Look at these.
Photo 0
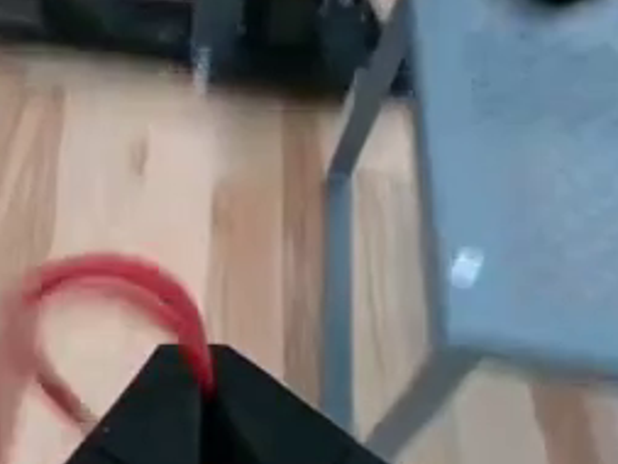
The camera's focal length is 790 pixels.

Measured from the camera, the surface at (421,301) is 47.9 cm away.
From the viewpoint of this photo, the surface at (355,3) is 60.8 cm away.
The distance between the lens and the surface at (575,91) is 37.0 cm.
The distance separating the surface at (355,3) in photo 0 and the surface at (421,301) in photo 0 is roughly 24.6 cm.
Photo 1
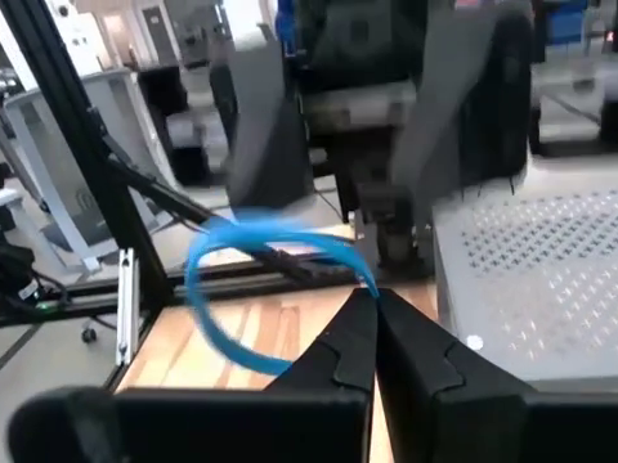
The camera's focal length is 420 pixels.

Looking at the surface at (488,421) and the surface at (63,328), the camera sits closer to the surface at (488,421).
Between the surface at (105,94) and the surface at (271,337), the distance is 150.9 cm.
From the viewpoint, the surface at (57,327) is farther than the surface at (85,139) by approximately 173.0 cm.
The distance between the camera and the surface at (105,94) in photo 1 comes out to 166.8 cm.
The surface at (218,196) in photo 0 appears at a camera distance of 49.5 cm.
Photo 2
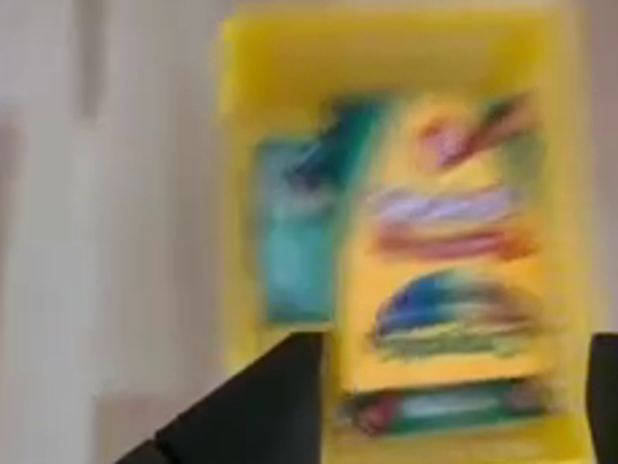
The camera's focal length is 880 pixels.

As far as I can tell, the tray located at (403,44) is 29.0 cm from the camera.
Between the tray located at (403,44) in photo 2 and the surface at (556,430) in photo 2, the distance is 13.8 cm.
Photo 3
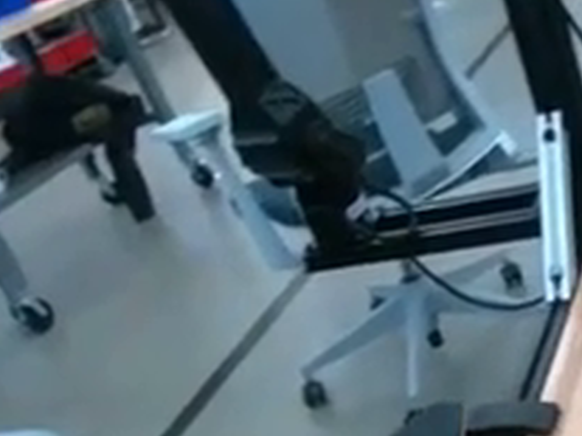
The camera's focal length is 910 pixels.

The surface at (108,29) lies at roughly 481.8 cm from the camera.
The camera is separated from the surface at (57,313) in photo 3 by 376.5 cm.
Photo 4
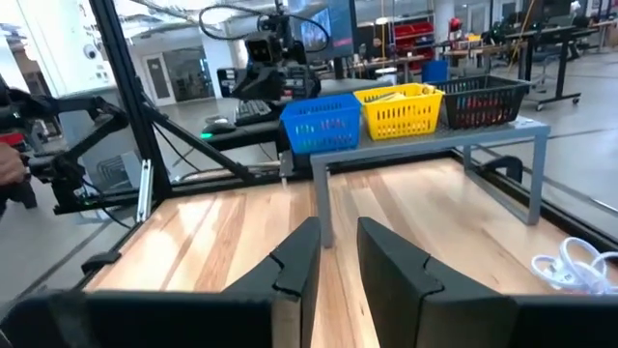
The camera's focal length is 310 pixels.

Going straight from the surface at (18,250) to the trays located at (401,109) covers 339.3 cm.
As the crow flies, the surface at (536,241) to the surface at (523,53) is 485.9 cm.
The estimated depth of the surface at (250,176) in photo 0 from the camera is 51.4 cm.
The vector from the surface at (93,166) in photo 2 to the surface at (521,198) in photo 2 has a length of 15.8 cm.
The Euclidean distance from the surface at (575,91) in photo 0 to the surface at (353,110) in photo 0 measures 15.1 cm.
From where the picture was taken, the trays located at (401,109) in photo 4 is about 43.8 cm away.
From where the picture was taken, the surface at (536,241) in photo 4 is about 43.8 cm away.
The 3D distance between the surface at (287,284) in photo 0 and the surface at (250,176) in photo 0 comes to 8.7 cm.
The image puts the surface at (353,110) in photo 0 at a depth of 49.4 cm.
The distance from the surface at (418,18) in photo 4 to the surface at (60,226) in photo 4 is 520.7 cm.
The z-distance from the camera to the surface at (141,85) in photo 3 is 461.7 cm.
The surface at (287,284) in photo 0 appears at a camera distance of 46.2 cm.
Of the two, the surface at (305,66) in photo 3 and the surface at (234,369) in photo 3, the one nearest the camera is the surface at (305,66) in photo 3.
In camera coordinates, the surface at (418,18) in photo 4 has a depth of 469.2 cm.
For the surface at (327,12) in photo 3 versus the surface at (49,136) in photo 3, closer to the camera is the surface at (327,12) in photo 3.
